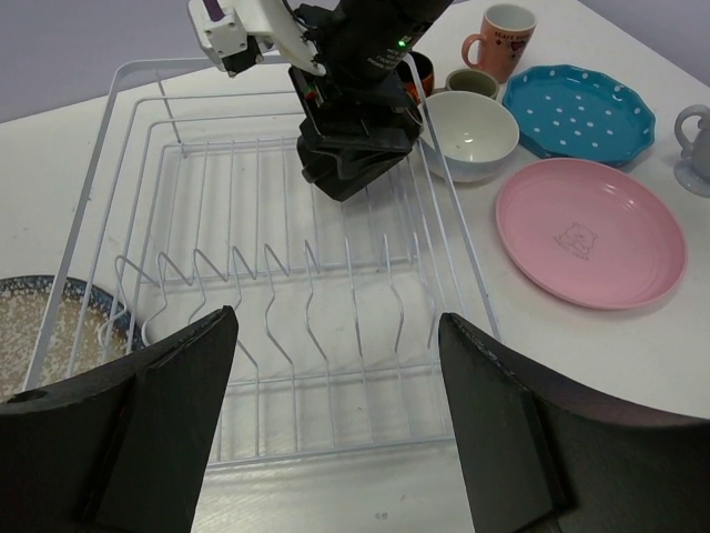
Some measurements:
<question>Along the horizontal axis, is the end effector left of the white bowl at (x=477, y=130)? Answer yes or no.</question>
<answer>Yes</answer>
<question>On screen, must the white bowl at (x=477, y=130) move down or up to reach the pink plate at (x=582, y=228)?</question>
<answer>Down</answer>
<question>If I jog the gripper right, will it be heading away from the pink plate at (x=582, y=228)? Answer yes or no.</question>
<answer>No</answer>
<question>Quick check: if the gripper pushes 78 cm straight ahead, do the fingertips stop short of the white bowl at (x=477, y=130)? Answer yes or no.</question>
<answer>No</answer>
